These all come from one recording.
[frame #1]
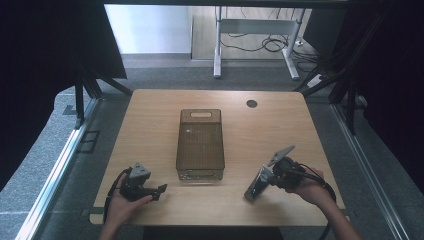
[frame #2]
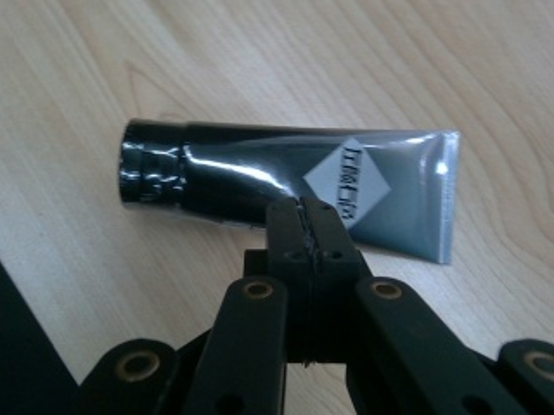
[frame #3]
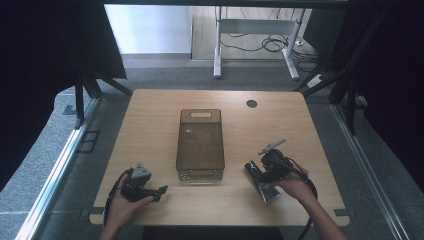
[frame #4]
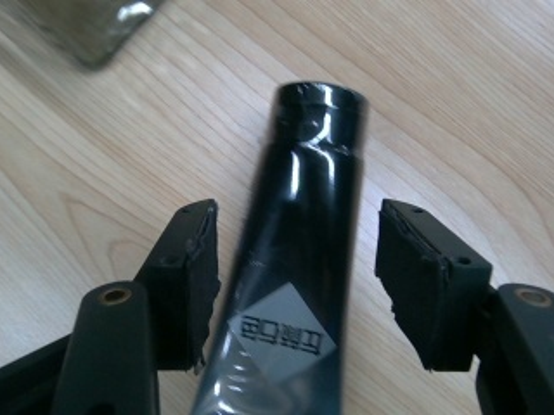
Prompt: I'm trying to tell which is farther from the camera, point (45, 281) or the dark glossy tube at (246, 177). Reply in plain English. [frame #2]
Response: Depth comparison of point (45, 281) and the dark glossy tube at (246, 177): the farther is point (45, 281).

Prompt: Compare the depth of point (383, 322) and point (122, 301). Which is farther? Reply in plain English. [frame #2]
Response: Out of point (383, 322) and point (122, 301), the one further from the camera is point (122, 301).

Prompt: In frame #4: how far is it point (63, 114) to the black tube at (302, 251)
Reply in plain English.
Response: A straight line from point (63, 114) to the black tube at (302, 251) would be 5.1 inches long.

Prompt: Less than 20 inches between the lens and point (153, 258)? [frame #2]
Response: yes

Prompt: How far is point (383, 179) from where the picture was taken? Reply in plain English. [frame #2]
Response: The camera is separated from point (383, 179) by 6.3 inches.

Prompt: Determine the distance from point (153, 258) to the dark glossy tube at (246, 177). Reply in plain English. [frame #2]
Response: Straight-line distance, point (153, 258) to the dark glossy tube at (246, 177): 2.5 inches.

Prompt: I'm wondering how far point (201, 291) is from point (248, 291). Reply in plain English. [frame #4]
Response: The straight-line distance between point (248, 291) and point (201, 291) is 1.9 inches.

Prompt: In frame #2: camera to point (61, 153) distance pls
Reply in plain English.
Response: The image puts point (61, 153) at a depth of 7.0 inches.

